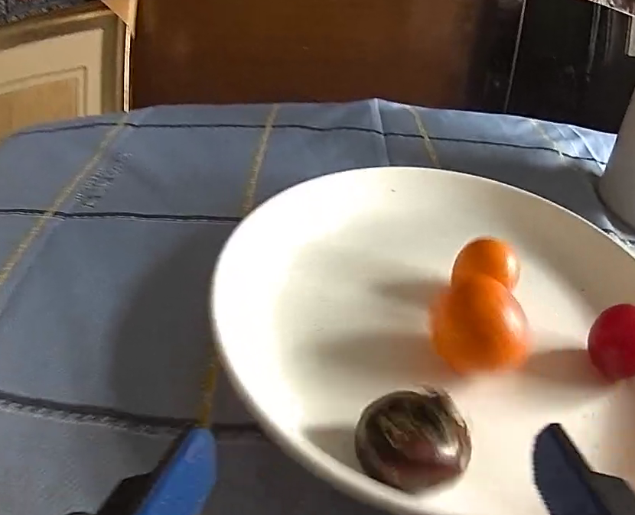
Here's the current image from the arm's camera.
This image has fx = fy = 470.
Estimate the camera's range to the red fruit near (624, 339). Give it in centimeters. 19.0 cm
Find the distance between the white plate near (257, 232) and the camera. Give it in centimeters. 25.2 cm
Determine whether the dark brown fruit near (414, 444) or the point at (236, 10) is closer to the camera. The dark brown fruit near (414, 444)
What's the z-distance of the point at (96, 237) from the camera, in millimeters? 298 mm
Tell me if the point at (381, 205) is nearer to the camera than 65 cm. Yes
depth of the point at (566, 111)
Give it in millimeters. 1005 mm
